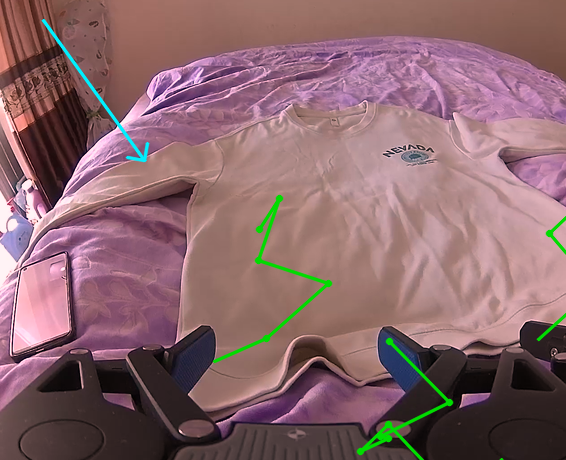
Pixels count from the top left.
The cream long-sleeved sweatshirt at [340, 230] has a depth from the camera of 396 mm.
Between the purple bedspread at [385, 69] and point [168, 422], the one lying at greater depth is the purple bedspread at [385, 69].
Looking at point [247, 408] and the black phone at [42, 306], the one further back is the black phone at [42, 306].
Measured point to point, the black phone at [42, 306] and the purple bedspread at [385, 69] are 1016 mm apart.
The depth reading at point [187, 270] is 323 mm.
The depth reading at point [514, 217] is 352 mm.
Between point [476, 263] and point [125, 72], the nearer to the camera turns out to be point [476, 263].
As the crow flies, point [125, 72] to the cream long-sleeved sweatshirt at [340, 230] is 2003 mm.
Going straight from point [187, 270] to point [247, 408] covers 161 mm.
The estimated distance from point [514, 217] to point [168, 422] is 436 mm.
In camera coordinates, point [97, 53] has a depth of 1572 mm.
